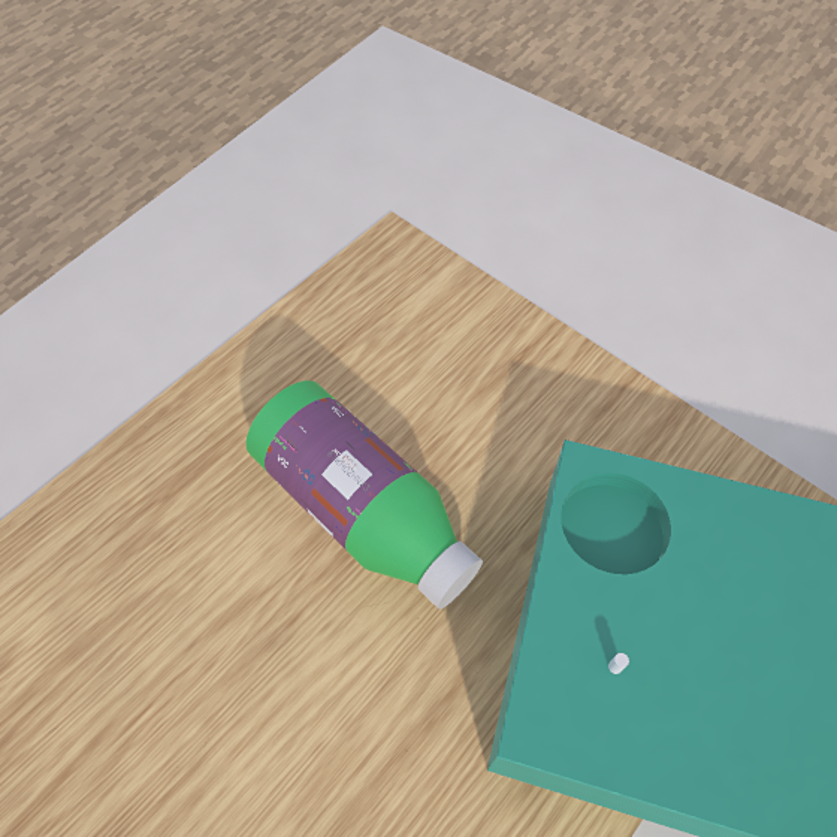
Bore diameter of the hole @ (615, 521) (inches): 2
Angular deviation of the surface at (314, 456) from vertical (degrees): 68
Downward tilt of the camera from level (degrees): 59
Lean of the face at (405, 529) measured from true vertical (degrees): 61
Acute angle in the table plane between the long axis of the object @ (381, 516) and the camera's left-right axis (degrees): 45
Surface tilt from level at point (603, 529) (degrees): 0
